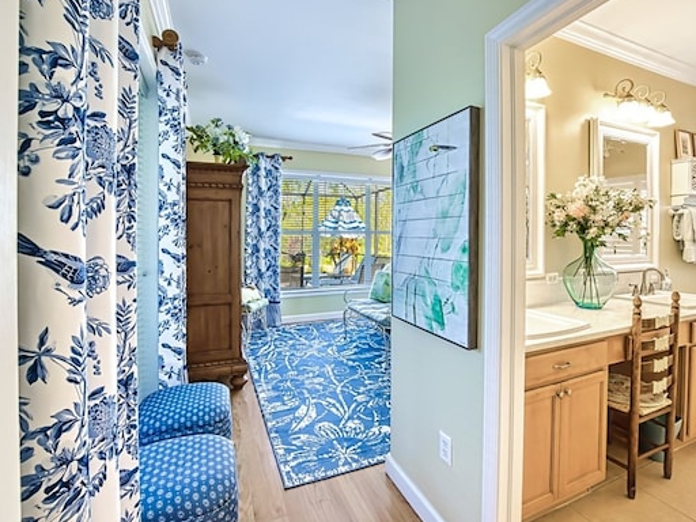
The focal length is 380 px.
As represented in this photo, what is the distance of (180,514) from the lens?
1212mm

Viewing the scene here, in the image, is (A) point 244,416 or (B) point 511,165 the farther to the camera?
(A) point 244,416

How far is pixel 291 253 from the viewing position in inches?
227

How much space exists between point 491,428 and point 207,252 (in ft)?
8.45

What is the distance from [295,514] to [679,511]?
6.04 ft

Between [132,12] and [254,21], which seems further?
[254,21]

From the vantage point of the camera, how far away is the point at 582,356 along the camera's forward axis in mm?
1673

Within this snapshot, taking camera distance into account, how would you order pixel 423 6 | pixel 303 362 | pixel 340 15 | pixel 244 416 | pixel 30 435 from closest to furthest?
pixel 30 435
pixel 423 6
pixel 340 15
pixel 244 416
pixel 303 362

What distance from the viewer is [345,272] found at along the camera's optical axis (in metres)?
6.09

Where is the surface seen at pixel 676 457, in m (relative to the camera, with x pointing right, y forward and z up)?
(1.99, 2.17, -1.19)

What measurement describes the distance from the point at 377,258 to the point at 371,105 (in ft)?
9.12

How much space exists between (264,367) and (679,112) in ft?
13.7

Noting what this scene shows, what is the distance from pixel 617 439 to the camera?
2136 millimetres

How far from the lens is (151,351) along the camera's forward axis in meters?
2.42

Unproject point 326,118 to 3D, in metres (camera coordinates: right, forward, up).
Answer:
(-0.22, 4.38, 1.62)

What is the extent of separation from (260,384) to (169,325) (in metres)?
1.19

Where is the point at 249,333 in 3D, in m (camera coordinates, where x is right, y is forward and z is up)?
(-1.24, 5.02, -0.93)

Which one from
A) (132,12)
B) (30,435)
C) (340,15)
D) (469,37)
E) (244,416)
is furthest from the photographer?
(244,416)

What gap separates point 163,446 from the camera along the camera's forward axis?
1505 mm

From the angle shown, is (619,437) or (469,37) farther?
(619,437)

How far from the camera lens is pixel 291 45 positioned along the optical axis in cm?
274

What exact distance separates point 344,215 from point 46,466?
5433 mm

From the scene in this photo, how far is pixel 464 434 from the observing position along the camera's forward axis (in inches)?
58.3
